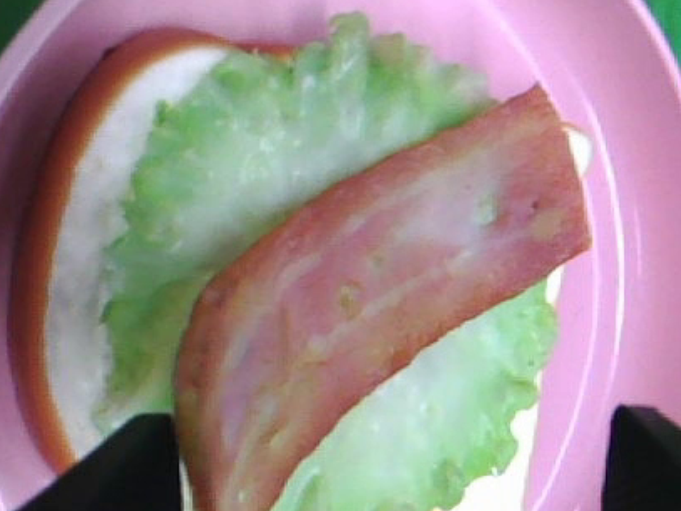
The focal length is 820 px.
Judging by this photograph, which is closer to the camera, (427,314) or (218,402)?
(218,402)

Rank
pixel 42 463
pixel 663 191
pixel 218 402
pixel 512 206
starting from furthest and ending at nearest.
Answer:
pixel 663 191, pixel 512 206, pixel 42 463, pixel 218 402

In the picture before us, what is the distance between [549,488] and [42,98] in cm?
17.7

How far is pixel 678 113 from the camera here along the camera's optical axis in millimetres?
221

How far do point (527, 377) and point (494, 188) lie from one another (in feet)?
0.17

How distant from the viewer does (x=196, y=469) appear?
0.14 metres

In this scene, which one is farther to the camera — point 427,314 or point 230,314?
point 427,314

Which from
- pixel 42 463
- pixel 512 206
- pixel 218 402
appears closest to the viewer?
pixel 218 402

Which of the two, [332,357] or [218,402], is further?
[332,357]

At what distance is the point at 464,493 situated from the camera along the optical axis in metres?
0.20

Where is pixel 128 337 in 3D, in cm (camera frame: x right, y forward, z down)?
(-3.8, 15.3, 1.5)

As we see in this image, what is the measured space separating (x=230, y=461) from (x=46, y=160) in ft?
0.21

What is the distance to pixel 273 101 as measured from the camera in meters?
0.16

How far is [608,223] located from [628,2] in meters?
0.07

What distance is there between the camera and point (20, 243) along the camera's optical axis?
153mm

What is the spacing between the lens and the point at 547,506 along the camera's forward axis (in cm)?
24.3

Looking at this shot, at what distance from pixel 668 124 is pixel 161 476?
0.17 metres

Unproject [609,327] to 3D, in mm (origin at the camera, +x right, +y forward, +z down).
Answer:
(82, 247, 22)

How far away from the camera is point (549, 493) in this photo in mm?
244

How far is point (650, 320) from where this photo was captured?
0.24 metres

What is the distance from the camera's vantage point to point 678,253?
0.24 meters

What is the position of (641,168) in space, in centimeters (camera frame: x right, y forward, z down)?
(8.6, 23.3, -2.5)

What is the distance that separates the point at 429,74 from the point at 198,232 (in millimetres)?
64
